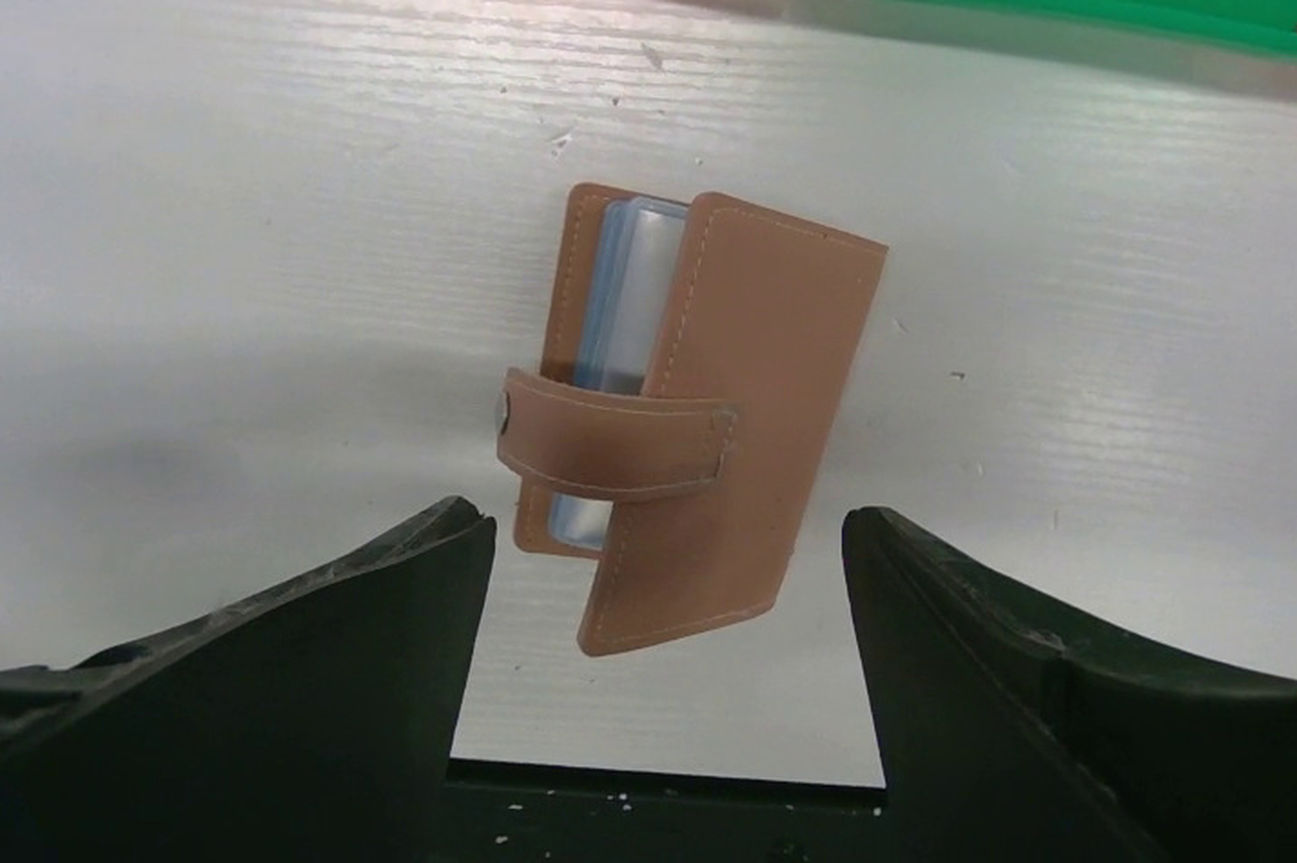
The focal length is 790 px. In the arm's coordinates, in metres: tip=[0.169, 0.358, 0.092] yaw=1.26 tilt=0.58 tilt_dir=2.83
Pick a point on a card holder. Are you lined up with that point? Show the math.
Card holder: at (695, 450)
Where the gripper would land: (664, 468)
Gap right in the picture ~ 0.007 m
Gap up in the picture ~ 0.003 m
Picture right, in the arm's axes = (cos(yaw), sin(yaw)) = (cos(1.26), sin(1.26)) = (0.306, 0.952)
Picture up, in the arm's axes = (-sin(yaw), cos(yaw)) = (-0.952, 0.306)
Move = gap right * picture right + gap up * picture up = 0.007 * (0.306, 0.952) + 0.003 * (-0.952, 0.306) = (-0.001, 0.008) m
Target = tip + move = (0.169, 0.358) + (-0.001, 0.008) = (0.168, 0.366) m
Length of the move = sqrt((-0.001)**2 + 0.008**2) = 0.008 m
Lined up (within 0.02 m)? 0.008 < 0.02, so yes
